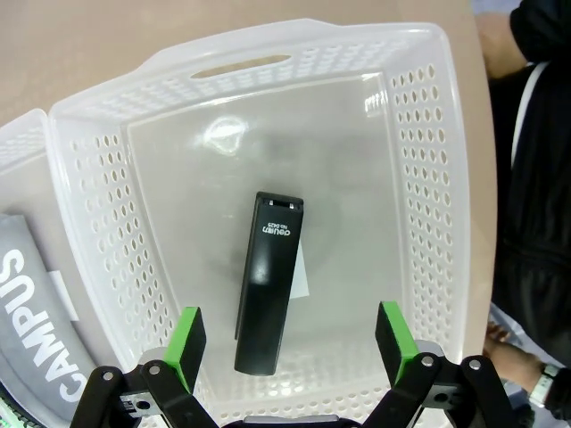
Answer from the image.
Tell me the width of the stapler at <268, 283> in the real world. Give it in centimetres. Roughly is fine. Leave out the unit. 3
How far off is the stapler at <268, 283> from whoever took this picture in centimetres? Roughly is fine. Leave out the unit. 20
